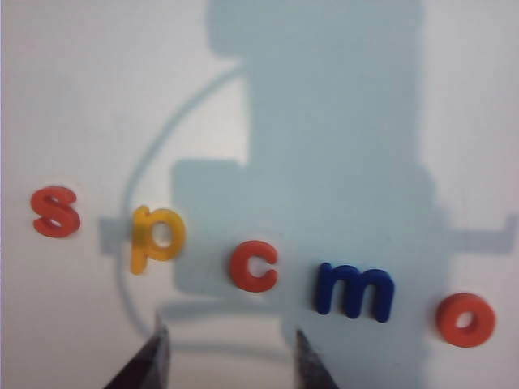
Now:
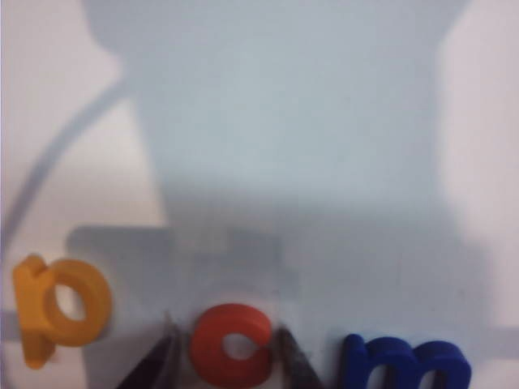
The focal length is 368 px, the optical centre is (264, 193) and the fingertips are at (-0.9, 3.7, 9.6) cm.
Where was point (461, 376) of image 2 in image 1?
[388, 289]
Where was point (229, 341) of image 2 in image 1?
[252, 261]
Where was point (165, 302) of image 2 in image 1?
[216, 237]
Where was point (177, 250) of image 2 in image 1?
[228, 198]
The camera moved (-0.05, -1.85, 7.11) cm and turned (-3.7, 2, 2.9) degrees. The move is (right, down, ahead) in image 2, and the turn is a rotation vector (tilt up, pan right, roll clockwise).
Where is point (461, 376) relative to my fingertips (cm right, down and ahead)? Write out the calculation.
Match in image 1: (388, 289)
Lens distortion: small
Without the rotation = (388, 289) rotated by (3.7, -2, -2.9) degrees = (376, 257)
Parallax in y = 257 - 376 = -119 px
Pixels from centre = 257 - 193 = 64 px
Depth = (focal length * move down - pixels from centre * move ahead) / parallax = (368 * (-1.85) - 64 * 7.11) / (-119) = (-680.8 - 455.04) / (-119) = -1135.84 / (-119) = 9.5 cm
Right of the camera = (x - centre x) * depth / focal length = (461 - 264) * 9.5 / 368 = 5.1 cm
Down from the camera = (y - centre y) * depth / focal length = (376 - 193) * 9.5 / 368 = 4.7 cm
From the fingertips = (right, down, depth) - fingertips = (5.1, 4.7, 9.5) - (-0.9, 3.7, 9.6) = (6.0, 1.0, -0.1) cm
Between the fingers? no
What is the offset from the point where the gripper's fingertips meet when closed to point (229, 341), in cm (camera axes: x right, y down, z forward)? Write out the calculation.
Match in image 1: (252, 261)
Lens distortion: small
Without the rotation = (252, 261) rotated by (3.7, -2, -2.9) degrees = (242, 238)
Parallax in y = 238 - 341 = -103 px
Pixels from centre = 238 - 193 = 45 px
Depth = (focal length * move down - pixels from centre * move ahead) / parallax = (368 * (-1.85) - 45 * 7.11) / (-103) = (-680.8 - 319.95) / (-103) = -1000.75 / (-103) = 9.7 cm
Right of the camera = (x - centre x) * depth / focal length = (229 - 264) * 9.7 / 368 = -0.9 cm
Down from the camera = (y - centre y) * depth / focal length = (341 - 193) * 9.7 / 368 = 3.9 cm
From the fingertips = (right, down, depth) - fingertips = (-0.9, 3.9, 9.7) - (-0.9, 3.7, 9.6) = (0.0, 0.2, 0.1) cm
Between the fingers? yes
